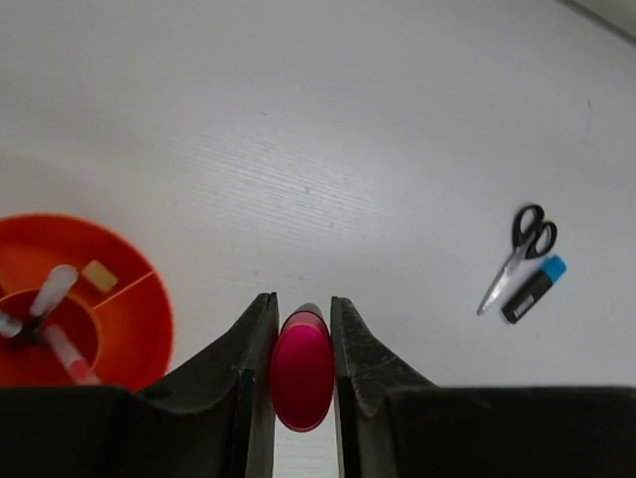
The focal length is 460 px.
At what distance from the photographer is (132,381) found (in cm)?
30.4

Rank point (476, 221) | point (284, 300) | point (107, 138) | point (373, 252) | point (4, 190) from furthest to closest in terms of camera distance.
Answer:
1. point (476, 221)
2. point (373, 252)
3. point (284, 300)
4. point (107, 138)
5. point (4, 190)

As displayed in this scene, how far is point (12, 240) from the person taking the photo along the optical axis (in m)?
0.283

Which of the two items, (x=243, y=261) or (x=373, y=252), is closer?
(x=243, y=261)

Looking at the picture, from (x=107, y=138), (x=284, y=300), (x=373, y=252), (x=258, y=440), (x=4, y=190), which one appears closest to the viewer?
(x=258, y=440)

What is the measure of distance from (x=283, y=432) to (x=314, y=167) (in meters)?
0.368

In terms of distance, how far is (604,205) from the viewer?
0.616 m

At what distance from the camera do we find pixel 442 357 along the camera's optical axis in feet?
1.614

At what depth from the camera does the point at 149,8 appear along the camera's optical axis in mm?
399

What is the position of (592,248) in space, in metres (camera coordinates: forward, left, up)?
(0.600, -0.363, -0.013)

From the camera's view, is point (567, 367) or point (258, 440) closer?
point (258, 440)

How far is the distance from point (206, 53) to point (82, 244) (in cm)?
20.9

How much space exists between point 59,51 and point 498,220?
0.463 m

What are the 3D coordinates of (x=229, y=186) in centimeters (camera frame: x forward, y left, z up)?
(41.5, 7.9, 4.6)

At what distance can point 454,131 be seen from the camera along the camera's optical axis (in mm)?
520

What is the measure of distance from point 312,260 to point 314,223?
35mm

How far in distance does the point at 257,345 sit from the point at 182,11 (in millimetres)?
395

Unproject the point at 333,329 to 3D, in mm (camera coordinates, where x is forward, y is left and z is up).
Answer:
(116, -4, -23)

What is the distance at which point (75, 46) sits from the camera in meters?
0.374

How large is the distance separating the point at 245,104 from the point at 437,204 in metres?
0.227

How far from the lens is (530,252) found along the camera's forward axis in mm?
551

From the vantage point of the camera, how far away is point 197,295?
39.6 centimetres

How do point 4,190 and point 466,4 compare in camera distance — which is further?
point 466,4
